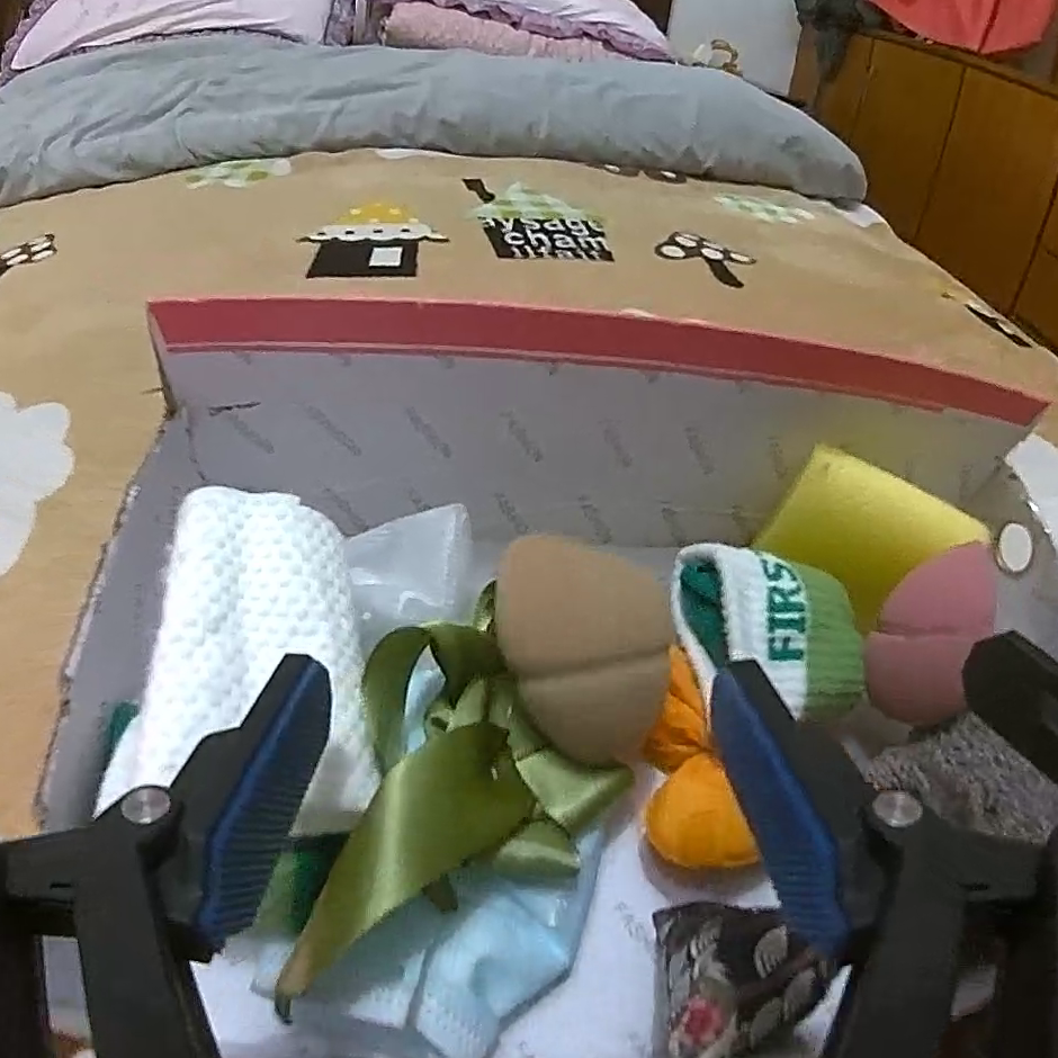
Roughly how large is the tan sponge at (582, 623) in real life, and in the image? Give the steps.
Physical span ≈ 4.8 cm
Edge pixels: (565, 756), (592, 547)
Apparent span = √((592 − 565)² + (756 − 547)²) = 211 px
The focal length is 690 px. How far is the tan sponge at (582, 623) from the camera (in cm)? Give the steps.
Distance from the camera = focal length × physical span ÷ apparent span = 690 × 4.8 ÷ 211 = 15.7 cm
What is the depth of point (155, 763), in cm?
11.0
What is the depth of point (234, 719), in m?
0.122
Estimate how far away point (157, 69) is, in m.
0.774
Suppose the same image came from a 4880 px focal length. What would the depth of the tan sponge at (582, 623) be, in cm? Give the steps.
Distance from the camera = focal length × physical span ÷ apparent span = 4880 × 4.8 ÷ 211 = 111.0 cm
